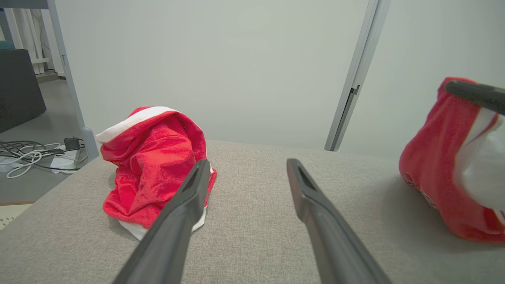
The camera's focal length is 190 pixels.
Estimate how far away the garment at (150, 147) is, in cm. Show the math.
Real size ≈ 14.0 cm
Opposite edges: (103, 206), (179, 112)
Size in pixels = √((179 − 103)² + (206 − 112)²) = 121 px
Depth = focal length × real size ÷ size in pixels = 190 × 14.0 ÷ 121 = 22.0 cm
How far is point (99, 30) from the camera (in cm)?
58.8
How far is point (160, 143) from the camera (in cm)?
23.3
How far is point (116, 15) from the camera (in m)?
0.57
